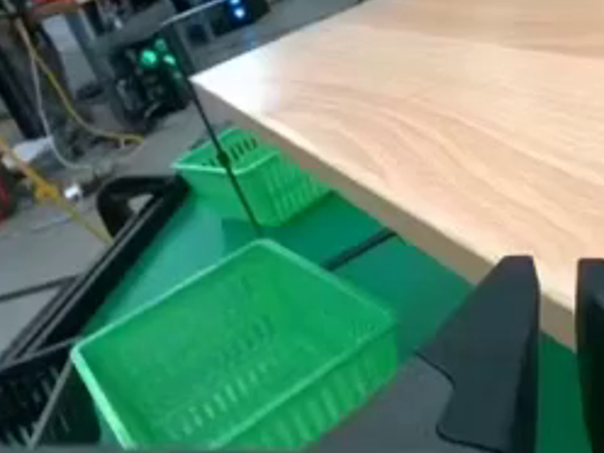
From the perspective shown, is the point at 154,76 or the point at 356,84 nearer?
the point at 356,84

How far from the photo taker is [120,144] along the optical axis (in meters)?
4.45

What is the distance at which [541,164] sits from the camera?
0.17 meters

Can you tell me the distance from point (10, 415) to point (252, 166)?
0.812ft

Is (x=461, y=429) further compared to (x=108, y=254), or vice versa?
(x=108, y=254)

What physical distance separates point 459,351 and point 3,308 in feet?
10.56

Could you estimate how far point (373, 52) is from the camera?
34.0 cm

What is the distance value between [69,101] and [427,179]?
448.3cm

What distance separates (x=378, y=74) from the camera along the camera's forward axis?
0.993ft

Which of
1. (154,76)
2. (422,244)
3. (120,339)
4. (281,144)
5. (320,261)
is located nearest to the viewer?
(422,244)

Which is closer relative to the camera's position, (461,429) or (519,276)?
(461,429)

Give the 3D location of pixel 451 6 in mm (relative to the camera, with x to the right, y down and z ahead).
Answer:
(71, -106, 368)

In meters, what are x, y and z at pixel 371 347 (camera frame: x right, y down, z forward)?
(0.030, 0.049, 0.330)

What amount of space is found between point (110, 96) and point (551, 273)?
4732mm

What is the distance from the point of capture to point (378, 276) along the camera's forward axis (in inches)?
20.08

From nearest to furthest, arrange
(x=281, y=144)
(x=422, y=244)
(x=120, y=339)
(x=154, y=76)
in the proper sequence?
(x=422, y=244)
(x=281, y=144)
(x=120, y=339)
(x=154, y=76)

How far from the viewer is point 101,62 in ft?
15.29

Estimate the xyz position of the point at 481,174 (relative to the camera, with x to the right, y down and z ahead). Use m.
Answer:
(0.043, -0.012, 0.185)

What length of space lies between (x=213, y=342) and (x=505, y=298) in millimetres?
376

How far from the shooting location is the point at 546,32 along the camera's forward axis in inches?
10.65

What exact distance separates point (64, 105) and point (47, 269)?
4.624 ft

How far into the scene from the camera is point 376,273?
514mm

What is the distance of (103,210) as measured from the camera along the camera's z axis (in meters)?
0.78
